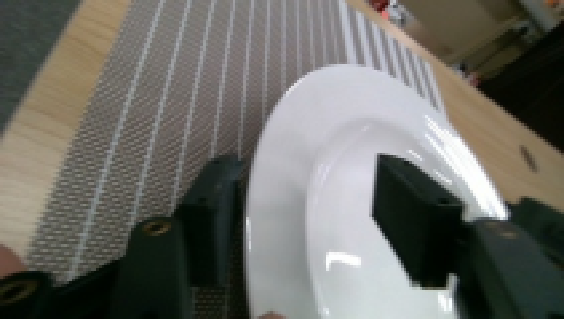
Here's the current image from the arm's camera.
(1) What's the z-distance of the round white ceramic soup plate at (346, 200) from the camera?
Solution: 15.8cm.
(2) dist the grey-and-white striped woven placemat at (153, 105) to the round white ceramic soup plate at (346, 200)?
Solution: 10.7cm.
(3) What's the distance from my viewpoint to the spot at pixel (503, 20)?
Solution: 157.9cm.
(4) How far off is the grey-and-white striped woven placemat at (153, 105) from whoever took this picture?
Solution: 12.2cm.
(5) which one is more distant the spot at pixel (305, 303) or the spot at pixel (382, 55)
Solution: The spot at pixel (382, 55).
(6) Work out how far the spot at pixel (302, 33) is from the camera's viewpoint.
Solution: 21.0cm.
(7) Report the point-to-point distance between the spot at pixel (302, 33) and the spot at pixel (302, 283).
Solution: 18.2cm.
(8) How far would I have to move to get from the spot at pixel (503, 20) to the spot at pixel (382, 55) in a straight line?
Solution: 184.6cm.
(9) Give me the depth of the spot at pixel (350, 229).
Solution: 15.5cm.
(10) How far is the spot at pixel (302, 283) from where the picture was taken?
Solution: 7.9cm.
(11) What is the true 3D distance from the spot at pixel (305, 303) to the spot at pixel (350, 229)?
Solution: 8.4cm.
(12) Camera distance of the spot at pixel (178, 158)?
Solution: 11.9cm.
